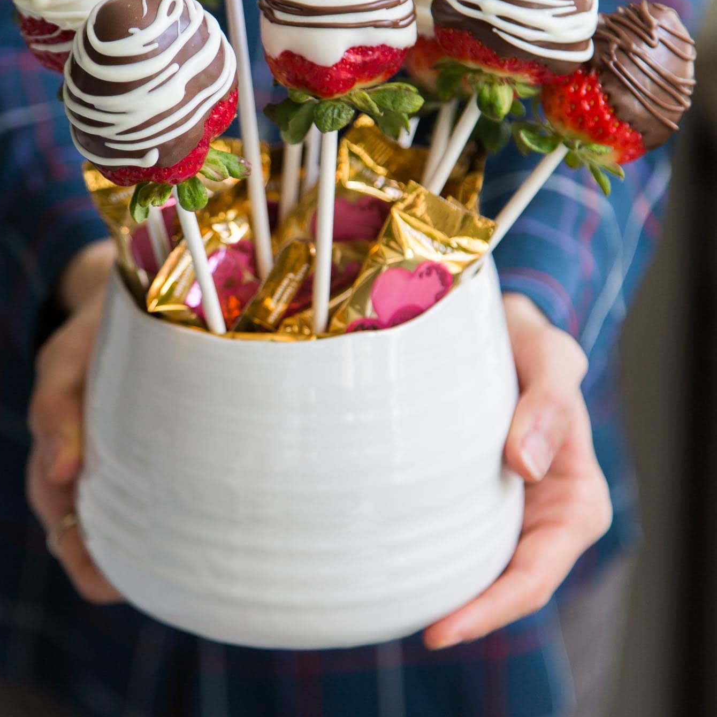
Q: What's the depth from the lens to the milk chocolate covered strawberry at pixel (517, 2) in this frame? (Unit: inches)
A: 20.0 in.
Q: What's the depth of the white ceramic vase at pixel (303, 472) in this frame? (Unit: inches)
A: 21.9 in.
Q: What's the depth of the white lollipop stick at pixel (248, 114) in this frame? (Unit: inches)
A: 22.3 in.
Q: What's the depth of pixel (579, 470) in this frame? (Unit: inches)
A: 27.1 in.
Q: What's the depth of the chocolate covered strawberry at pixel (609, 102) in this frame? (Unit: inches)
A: 21.0 in.
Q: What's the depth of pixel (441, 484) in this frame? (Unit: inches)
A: 22.6 in.
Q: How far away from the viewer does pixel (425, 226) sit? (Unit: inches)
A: 22.1 in.
